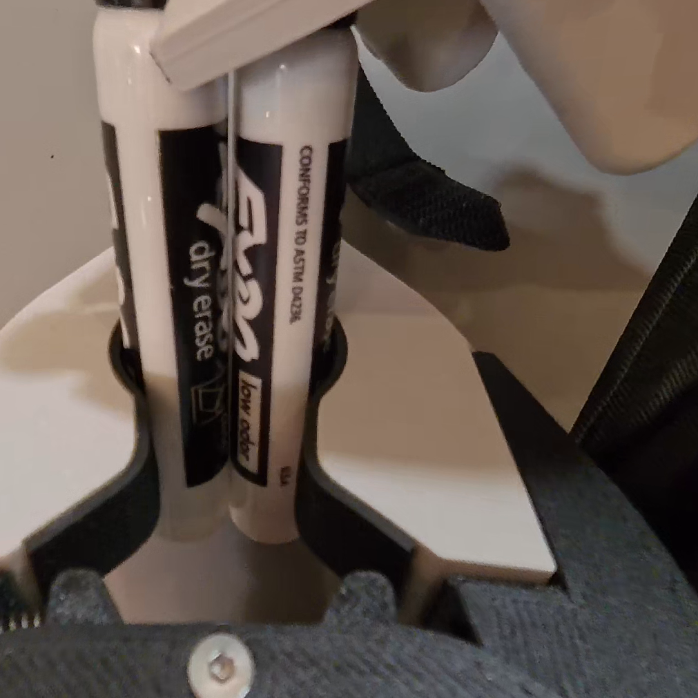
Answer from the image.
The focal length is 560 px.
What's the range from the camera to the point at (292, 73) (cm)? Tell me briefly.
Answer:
Looks like 6 cm.
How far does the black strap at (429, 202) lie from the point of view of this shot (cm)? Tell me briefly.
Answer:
15 cm.
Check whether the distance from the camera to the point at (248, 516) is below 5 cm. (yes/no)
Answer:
no
